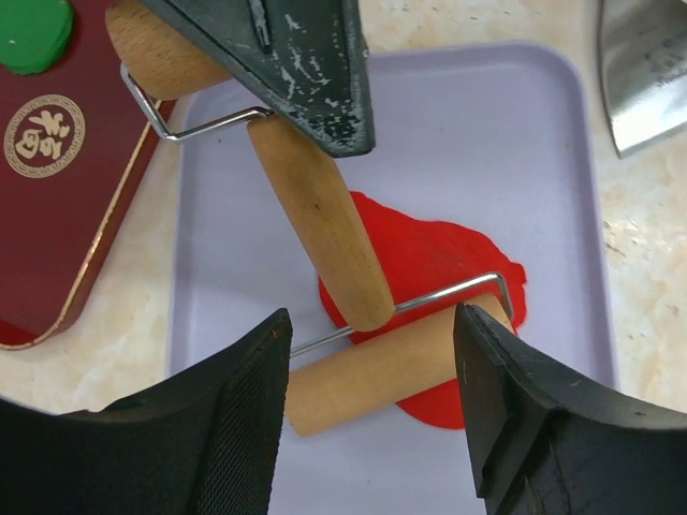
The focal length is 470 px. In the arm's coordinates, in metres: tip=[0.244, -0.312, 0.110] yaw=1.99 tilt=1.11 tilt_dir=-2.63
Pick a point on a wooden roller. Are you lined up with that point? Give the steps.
Wooden roller: at (398, 365)
Where the gripper would land if it went straight down: (402, 332)
Gap right in the picture ≈ -0.002 m
Gap up in the picture ≈ -0.014 m
Picture right, in the arm's axes = (cos(yaw), sin(yaw)) = (cos(1.99), sin(1.99)) = (-0.407, 0.913)
Picture up, in the arm's axes = (-sin(yaw), cos(yaw)) = (-0.913, -0.407)
Move = gap right × picture right + gap up × picture up = -0.002 × (-0.407, 0.913) + (-0.014) × (-0.913, -0.407) = (0.014, 0.004) m
Goal = tip + move = (0.244, -0.312) + (0.014, 0.004) = (0.258, -0.308) m
Length of the move = √(0.014² + 0.004²) = 0.015 m
Lined up (within 0.02 m)? 0.015 < 0.02, so yes
